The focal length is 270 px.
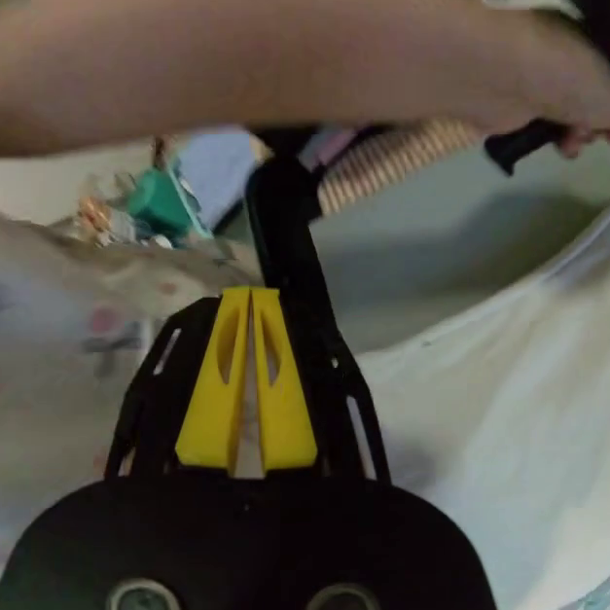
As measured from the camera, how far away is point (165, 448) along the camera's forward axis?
0.056 m

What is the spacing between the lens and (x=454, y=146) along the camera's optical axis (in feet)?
0.767

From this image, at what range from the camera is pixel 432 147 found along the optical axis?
0.249m

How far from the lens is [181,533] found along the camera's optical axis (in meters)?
0.037

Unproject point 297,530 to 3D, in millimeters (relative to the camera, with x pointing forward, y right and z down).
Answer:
(43, 1, 43)

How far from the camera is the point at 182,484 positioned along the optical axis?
0.045 metres

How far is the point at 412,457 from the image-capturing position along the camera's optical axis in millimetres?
209

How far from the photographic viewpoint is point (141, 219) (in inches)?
35.83

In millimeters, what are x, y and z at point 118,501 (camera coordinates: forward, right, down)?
(38, -35, 41)

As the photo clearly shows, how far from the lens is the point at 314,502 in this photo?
0.048 m

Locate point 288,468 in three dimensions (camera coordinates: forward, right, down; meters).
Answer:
(0.060, -0.003, 0.039)

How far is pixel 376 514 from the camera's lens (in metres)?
0.047
